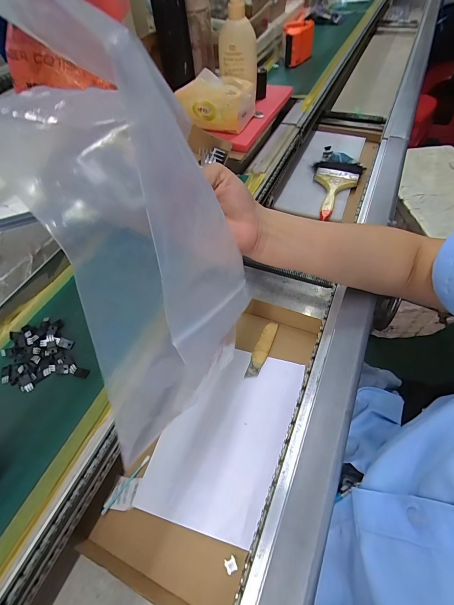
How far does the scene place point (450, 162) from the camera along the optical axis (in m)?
1.006

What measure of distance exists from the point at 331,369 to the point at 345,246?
131 mm

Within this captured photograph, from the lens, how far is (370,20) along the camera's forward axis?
4.250 ft

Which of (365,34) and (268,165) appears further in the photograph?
(365,34)

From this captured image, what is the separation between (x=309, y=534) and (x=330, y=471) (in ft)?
0.165

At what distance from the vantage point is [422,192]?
0.903 m

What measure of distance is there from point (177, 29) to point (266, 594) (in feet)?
2.698

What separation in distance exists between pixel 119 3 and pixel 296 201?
17.60 inches

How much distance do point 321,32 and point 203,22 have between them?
2.708ft

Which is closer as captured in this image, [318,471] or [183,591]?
[318,471]

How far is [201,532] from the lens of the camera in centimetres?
32.8

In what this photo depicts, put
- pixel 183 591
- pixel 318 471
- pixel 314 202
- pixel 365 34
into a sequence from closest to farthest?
pixel 318 471, pixel 183 591, pixel 314 202, pixel 365 34

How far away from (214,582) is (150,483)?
0.115m

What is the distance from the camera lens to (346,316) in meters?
0.356

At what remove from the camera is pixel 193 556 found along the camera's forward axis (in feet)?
1.035

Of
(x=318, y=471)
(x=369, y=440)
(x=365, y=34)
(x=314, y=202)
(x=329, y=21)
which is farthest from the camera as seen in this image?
(x=365, y=34)

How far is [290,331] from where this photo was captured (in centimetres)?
47.8

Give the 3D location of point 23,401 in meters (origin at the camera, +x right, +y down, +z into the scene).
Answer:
(-0.220, 0.107, 0.326)

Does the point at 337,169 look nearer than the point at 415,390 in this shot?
No

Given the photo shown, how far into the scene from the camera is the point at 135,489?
35.6 centimetres

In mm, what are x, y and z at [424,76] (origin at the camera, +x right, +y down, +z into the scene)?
(1159, -1325, 1766)

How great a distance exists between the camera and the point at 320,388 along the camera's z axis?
0.307 m

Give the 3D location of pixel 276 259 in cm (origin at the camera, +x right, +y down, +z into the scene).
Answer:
(5.0, -4.3, 30.4)
